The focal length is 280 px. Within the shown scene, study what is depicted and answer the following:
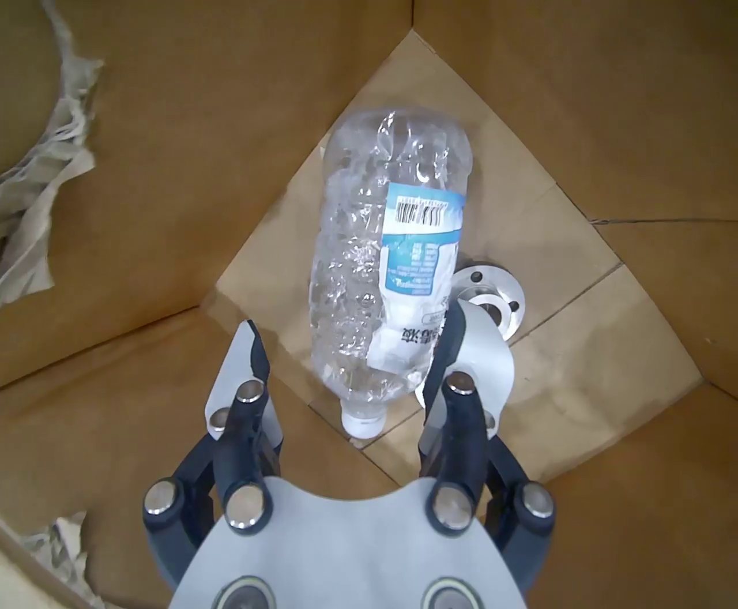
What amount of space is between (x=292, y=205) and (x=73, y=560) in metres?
0.19

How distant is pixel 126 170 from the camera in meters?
0.09

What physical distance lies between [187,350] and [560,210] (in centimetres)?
24.2

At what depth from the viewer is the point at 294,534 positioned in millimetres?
62

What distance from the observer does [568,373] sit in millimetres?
185

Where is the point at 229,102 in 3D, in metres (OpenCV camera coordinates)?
(-0.048, -0.079, 0.100)

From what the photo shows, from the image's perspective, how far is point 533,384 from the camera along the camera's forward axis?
0.631ft

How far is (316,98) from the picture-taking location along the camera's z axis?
137 millimetres

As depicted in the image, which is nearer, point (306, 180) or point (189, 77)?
point (189, 77)

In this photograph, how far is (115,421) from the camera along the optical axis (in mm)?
125

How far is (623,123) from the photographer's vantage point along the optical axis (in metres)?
0.09

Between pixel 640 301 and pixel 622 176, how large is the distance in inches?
3.65

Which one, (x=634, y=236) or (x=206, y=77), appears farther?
(x=634, y=236)

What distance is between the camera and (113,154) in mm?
82

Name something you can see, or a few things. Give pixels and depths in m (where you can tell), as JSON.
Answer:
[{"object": "crumpled clear plastic bottle", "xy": [387, 260]}, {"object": "metal flange", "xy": [495, 300], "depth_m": 0.159}]

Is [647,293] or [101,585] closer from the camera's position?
[101,585]

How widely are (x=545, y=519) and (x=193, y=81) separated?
0.519 ft

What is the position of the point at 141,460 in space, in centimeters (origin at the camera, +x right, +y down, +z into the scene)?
(-9.5, 6.4, 12.1)
